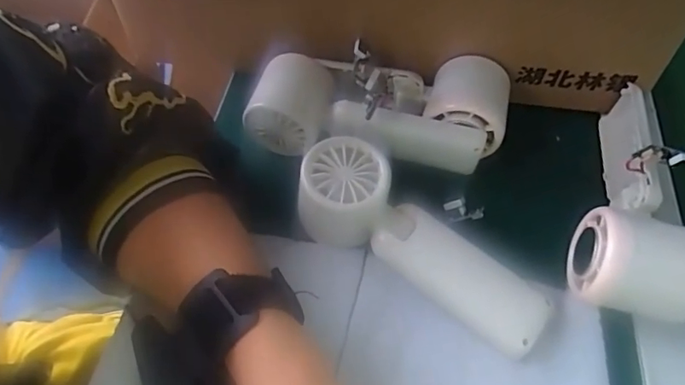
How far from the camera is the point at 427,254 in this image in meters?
0.30

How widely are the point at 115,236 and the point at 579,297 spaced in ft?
0.90

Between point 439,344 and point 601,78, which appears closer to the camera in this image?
point 439,344

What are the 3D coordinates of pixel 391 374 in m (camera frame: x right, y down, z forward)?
(0.028, 0.103, 0.287)

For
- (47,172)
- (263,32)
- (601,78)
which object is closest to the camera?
(47,172)

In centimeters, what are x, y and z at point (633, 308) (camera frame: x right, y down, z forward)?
(16.4, 6.6, 29.4)

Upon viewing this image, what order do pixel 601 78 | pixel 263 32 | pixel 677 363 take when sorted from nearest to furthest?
pixel 677 363
pixel 601 78
pixel 263 32

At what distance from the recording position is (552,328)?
288mm

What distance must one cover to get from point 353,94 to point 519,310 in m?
0.18

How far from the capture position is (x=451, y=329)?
0.950ft

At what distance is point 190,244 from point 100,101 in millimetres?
92

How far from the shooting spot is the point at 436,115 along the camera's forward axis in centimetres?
34.6

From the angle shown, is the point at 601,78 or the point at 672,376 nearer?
the point at 672,376

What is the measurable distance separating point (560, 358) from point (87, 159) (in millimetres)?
280

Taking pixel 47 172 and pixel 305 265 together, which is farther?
pixel 305 265

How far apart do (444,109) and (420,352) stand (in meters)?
0.16

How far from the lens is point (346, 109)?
0.35m

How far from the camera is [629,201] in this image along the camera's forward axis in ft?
1.03

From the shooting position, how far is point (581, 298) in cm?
30.2

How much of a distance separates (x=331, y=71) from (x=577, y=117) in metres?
0.19

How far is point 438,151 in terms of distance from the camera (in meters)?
0.35

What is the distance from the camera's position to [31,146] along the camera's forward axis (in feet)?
0.83

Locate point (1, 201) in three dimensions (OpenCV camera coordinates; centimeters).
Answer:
(-18.4, 0.5, 26.2)
